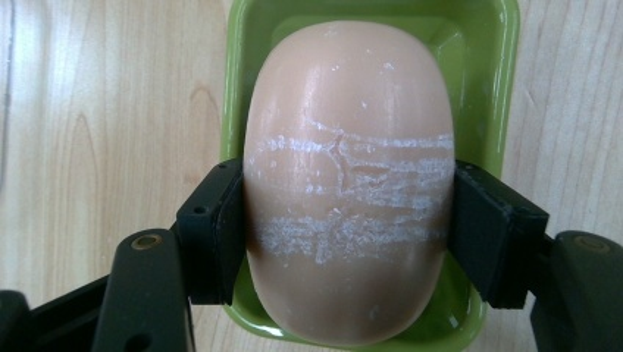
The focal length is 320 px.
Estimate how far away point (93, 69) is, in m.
0.154
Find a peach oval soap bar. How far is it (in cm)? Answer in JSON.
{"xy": [348, 143], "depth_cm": 7.3}
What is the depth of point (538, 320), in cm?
6.9
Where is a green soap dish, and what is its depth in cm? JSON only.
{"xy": [467, 30], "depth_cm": 10.3}
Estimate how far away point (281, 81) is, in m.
0.078
